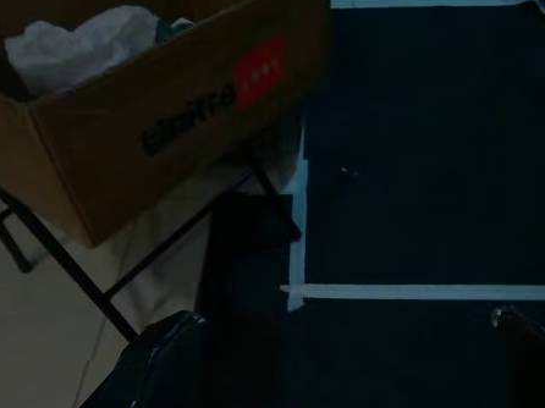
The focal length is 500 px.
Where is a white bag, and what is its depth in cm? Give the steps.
Position in the image: (54, 58)
Edge pixels: (17, 72), (145, 8)
Size in the image = √((145 - 17)² + (72 - 8)²) = 143 px
True size ≈ 17.6 cm
Depth = focal length · true size / size in the image = 500 · 17.6 / 143 = 61.5 cm
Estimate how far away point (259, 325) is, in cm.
94.4
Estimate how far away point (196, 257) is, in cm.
106.1
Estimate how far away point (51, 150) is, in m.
0.45
